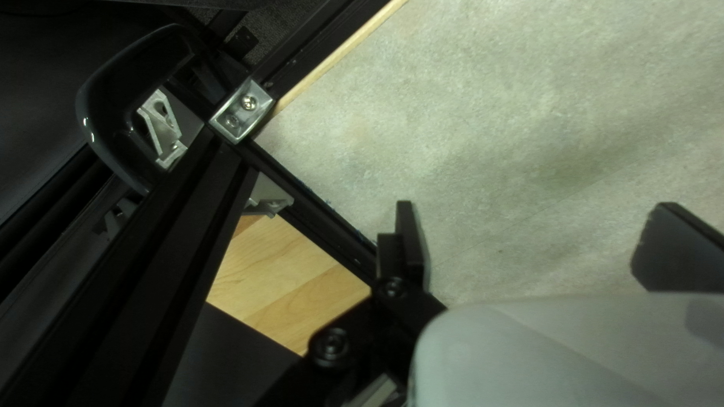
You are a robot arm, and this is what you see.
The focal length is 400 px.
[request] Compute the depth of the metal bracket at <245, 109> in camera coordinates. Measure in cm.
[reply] Around 23.0 centimeters
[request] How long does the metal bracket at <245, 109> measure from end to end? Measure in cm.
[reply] Around 3.4 centimeters
